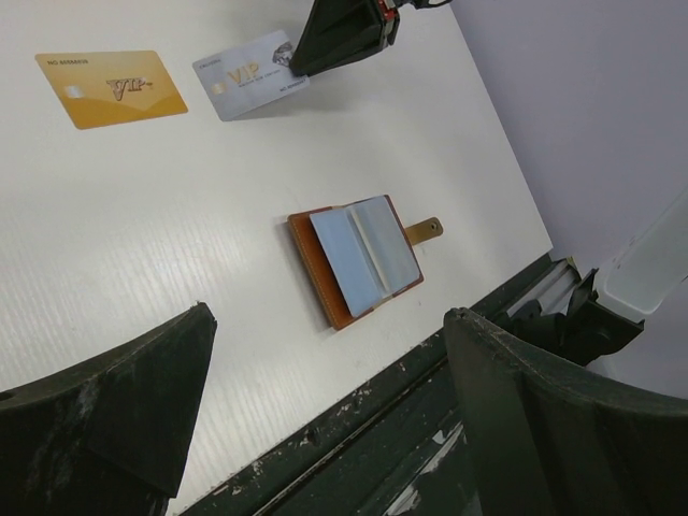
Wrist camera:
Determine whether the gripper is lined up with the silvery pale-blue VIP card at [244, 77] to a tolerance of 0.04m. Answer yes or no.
No.
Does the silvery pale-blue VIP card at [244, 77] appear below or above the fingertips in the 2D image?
The silvery pale-blue VIP card at [244, 77] appears above the fingertips in the 2D image.
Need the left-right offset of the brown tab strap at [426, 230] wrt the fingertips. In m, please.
Close to 0.093m to the right.
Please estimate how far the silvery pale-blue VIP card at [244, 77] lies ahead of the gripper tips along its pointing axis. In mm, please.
About 267mm.
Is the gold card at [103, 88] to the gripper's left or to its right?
Easy: left.
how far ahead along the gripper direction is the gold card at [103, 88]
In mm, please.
196mm.
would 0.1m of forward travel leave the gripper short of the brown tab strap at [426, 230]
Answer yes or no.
Yes.
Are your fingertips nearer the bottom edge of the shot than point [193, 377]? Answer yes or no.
No.
